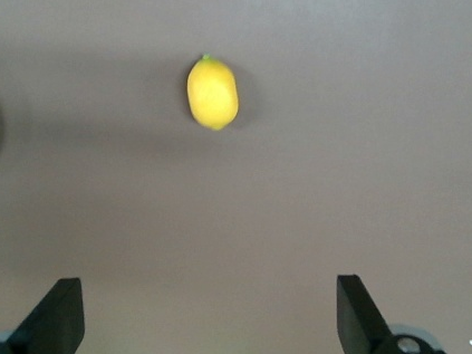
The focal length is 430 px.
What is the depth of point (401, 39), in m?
0.555
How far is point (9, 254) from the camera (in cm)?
61.9
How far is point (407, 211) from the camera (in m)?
0.612
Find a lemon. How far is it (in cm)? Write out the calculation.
Location: (212, 95)
Edge pixels: (205, 55), (218, 129)
Span in the image = sqrt((218 - 205)^2 + (129 - 55)^2) = 75 px
Actual span: about 9.3 cm
Distance = focal length * actual span / span in the image = 430 * 9.3 / 75 = 53.3 cm
